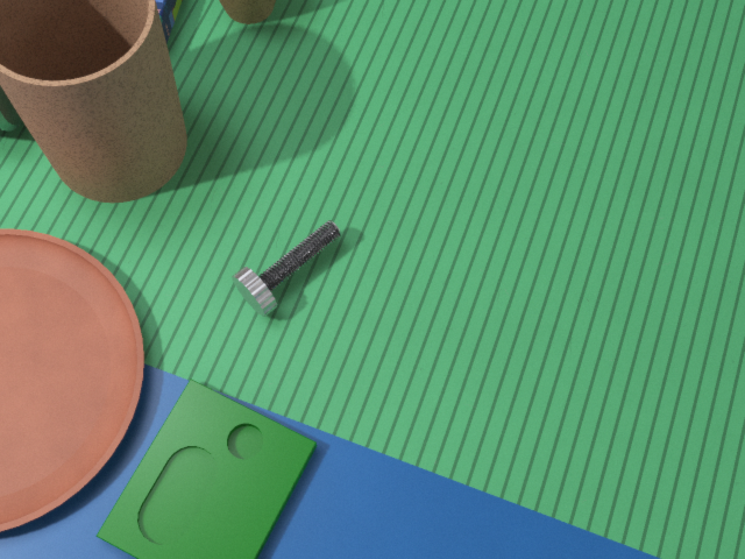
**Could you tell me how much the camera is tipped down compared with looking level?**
approx. 67 deg

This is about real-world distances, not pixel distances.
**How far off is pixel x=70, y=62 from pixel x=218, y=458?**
approx. 248 mm

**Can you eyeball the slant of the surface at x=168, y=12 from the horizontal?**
approx. 88 deg

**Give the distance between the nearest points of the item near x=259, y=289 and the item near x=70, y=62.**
approx. 80 mm

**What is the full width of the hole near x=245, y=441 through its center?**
approx. 19 mm

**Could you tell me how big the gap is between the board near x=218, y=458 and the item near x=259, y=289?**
approx. 49 mm

